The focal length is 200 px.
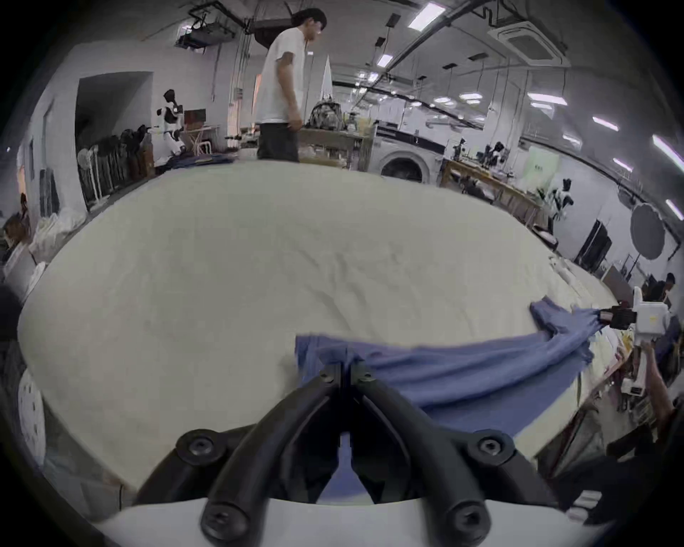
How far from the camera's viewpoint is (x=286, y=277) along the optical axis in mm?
281

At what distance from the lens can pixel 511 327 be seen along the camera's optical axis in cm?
28.1

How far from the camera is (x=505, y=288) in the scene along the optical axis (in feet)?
1.21

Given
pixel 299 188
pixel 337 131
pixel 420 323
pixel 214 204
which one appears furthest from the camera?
pixel 337 131

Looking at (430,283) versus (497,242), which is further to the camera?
(497,242)

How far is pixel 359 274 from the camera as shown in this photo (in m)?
0.32

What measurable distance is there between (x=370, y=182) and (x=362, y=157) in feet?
3.00

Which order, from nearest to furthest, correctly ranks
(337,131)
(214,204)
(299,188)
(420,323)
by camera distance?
1. (420,323)
2. (214,204)
3. (299,188)
4. (337,131)

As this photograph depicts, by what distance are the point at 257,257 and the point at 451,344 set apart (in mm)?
313

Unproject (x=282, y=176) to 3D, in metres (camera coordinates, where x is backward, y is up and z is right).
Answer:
(-0.665, 0.357, -0.219)

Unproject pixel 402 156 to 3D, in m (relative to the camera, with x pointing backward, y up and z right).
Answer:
(-1.348, 0.908, 0.460)

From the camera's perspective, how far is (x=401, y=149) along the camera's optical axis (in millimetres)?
1307

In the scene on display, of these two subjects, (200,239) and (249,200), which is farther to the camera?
(249,200)

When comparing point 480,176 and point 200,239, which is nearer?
point 200,239

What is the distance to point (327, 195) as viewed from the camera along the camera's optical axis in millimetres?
561

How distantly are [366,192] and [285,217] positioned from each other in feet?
1.18

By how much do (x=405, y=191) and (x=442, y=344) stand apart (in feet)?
2.39

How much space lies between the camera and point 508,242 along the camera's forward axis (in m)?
0.61

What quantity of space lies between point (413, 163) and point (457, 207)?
0.84m

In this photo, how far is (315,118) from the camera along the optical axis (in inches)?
52.40

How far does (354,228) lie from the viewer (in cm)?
43.1

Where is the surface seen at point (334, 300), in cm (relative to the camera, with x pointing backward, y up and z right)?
(-26.6, -3.5, -1.0)

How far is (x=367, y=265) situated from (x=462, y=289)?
18.7 centimetres
